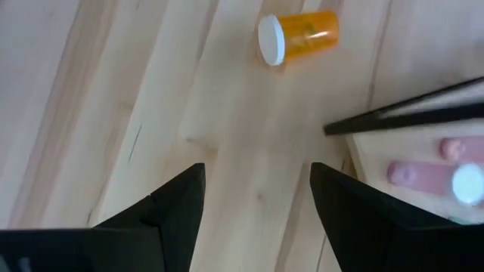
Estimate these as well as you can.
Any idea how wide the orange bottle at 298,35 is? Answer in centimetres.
about 3.7 centimetres
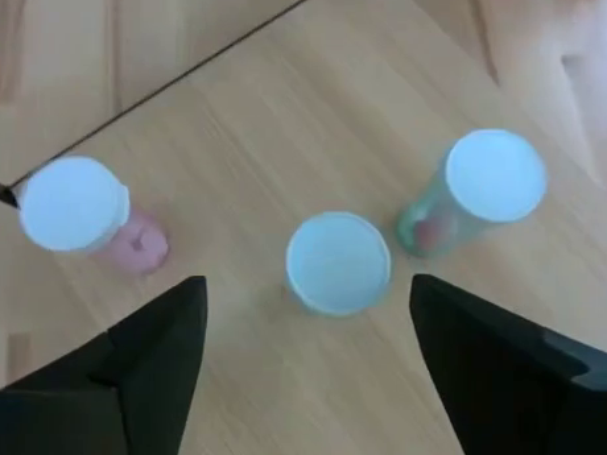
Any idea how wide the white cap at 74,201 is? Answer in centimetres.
about 2.8 centimetres
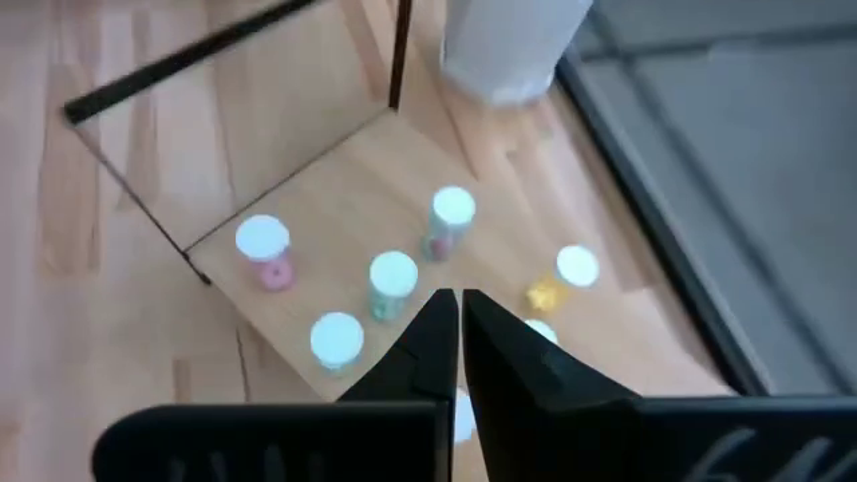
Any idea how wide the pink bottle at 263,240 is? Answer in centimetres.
about 2.4 centimetres
